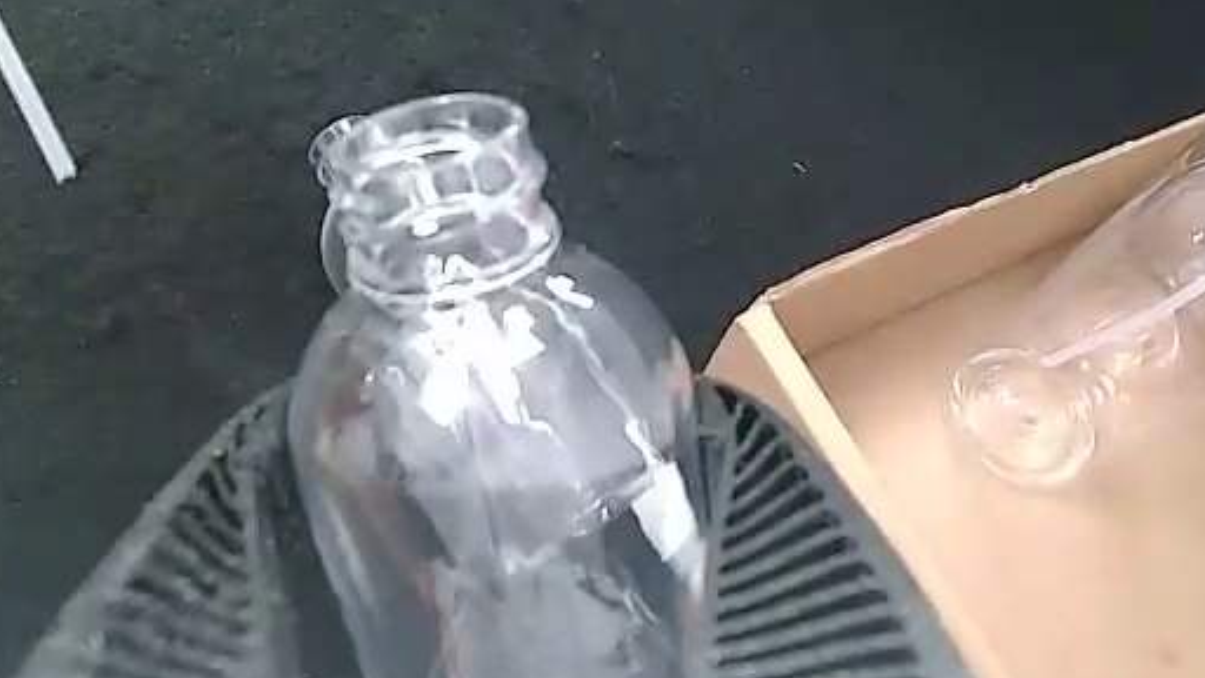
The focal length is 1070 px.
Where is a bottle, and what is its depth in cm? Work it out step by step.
Position in the image: (493, 422)
Opposite edges: (301, 493), (690, 465)
Size in pixels = √((690 − 301)² + (493 − 465)²) = 390 px
True size ≈ 4.3 cm
Distance from the camera = focal length × true size / size in pixels = 1070 × 4.3 / 390 = 11.8 cm
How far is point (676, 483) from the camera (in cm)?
11.3
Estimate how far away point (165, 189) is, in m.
0.269
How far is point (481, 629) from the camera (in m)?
0.114
